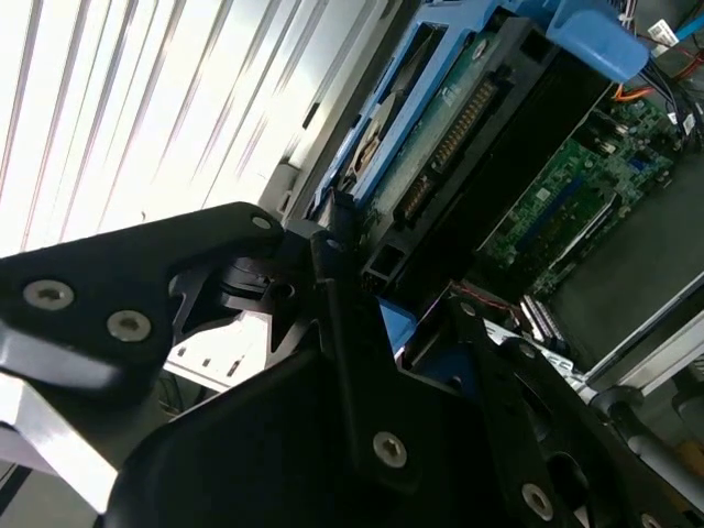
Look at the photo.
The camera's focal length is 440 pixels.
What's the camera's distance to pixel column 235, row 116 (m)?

0.477 meters

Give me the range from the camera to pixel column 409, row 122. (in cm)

13.8 centimeters

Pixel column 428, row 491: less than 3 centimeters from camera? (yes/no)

no

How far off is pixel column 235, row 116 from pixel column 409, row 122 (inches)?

15.2 inches

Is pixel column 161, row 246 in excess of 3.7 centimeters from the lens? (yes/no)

yes

